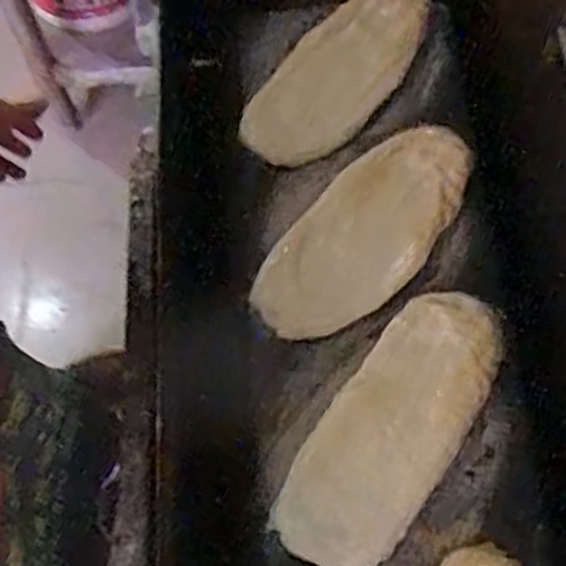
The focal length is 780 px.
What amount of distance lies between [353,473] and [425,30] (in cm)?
34.8

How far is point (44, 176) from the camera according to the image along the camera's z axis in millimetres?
1484

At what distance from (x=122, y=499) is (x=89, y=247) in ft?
2.838

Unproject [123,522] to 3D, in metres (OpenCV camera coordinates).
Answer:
(-0.144, 0.217, 0.703)

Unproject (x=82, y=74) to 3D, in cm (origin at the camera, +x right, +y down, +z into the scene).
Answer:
(-37.1, -38.6, 143.8)

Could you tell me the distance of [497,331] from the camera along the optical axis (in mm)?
510

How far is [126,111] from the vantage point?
4.794ft

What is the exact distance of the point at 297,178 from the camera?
588 millimetres

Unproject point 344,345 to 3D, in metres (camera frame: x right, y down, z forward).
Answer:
(0.042, 0.042, 0.525)

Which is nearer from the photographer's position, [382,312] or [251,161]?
[382,312]

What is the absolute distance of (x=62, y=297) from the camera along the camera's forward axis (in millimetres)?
1490

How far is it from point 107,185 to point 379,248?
107.1cm

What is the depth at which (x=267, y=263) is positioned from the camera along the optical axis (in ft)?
1.780

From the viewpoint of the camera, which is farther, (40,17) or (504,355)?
(40,17)

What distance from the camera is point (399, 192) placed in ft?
1.822

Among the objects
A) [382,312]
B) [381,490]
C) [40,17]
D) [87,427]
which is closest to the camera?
[381,490]

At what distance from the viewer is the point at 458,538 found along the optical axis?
0.465 meters

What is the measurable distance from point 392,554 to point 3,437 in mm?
328

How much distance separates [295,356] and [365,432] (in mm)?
71

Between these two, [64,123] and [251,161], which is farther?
[64,123]

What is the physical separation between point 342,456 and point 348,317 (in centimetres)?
9.6

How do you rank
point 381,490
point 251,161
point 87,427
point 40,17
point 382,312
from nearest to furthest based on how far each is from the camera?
point 381,490, point 382,312, point 251,161, point 87,427, point 40,17

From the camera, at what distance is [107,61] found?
1.423 m
